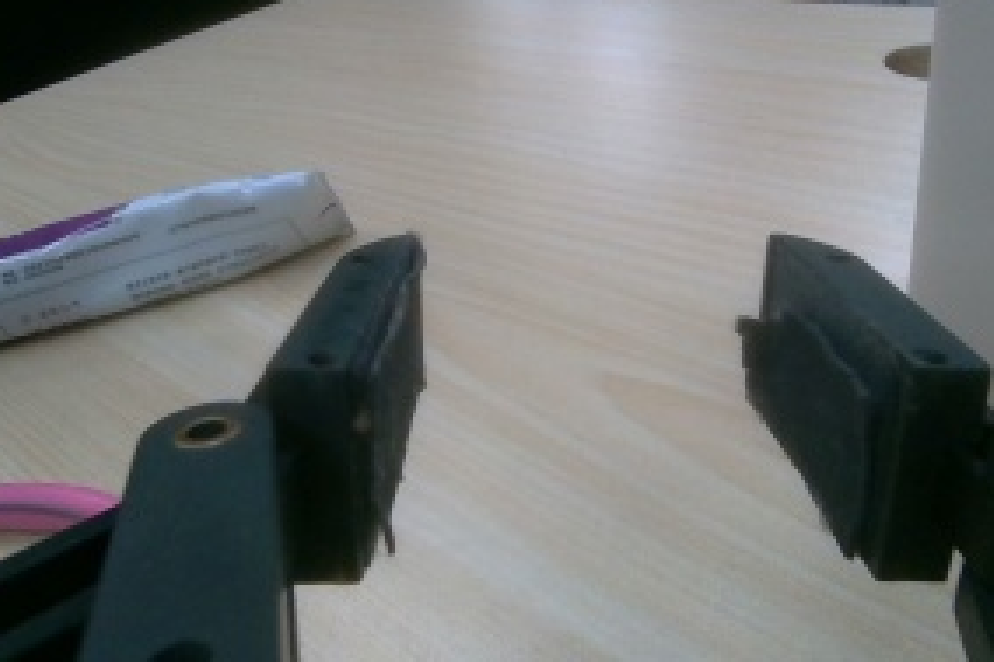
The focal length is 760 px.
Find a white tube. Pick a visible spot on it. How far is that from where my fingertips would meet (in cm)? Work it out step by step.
Where the fingertips would meet: at (584, 287), depth ≈ 11.2 cm
White tube: at (131, 253), depth ≈ 26.3 cm
Ahead = object depth - fingertip depth = 26.3 - 11.2 = 15.1 cm
Right of the fingertips ≈ -14.5 cm
Down from the fingertips ≈ -0.3 cm
Total distance = √(ahead² + right² + down²) = √(15.1² + (-14.5)² + (-0.3)²) = 20.9 cm
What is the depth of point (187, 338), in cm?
25.3
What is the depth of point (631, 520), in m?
0.17
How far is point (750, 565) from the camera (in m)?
0.15
